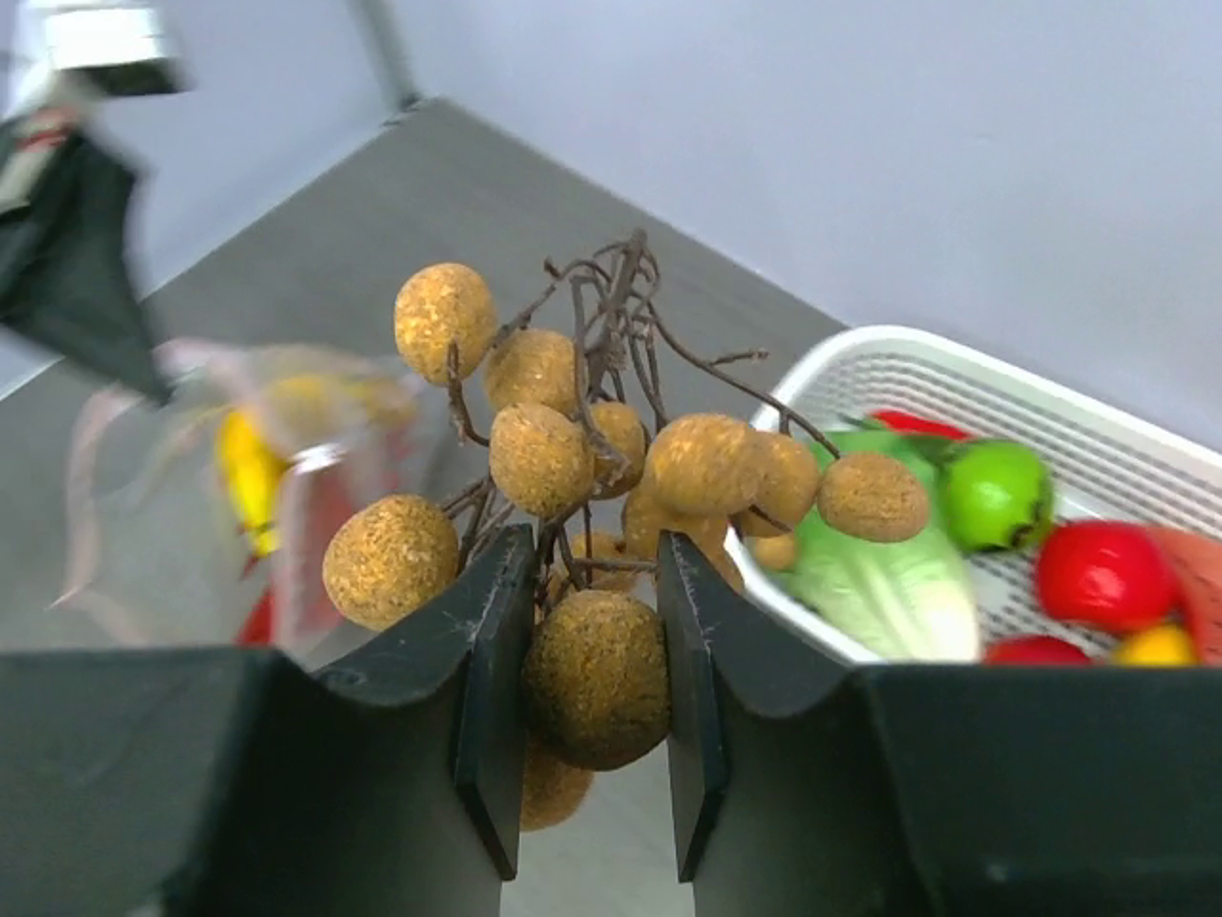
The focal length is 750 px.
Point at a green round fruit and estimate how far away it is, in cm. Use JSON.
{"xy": [995, 486], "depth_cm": 47.9}
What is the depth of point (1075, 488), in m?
0.539
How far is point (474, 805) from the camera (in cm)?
7.4
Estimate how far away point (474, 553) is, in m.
0.152
